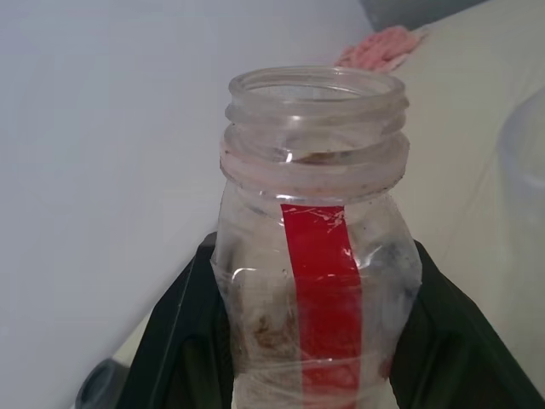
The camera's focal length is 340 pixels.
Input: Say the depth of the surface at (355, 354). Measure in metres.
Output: approx. 0.065 m
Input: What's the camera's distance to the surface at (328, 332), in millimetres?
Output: approx. 62 mm
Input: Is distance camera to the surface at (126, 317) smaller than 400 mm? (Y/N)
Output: N
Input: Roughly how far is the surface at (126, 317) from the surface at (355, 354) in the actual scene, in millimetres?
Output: approx. 562 mm
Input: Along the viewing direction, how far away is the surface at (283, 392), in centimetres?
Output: approx. 7.0 cm
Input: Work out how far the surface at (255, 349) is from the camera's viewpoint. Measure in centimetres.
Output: approx. 6.6 cm
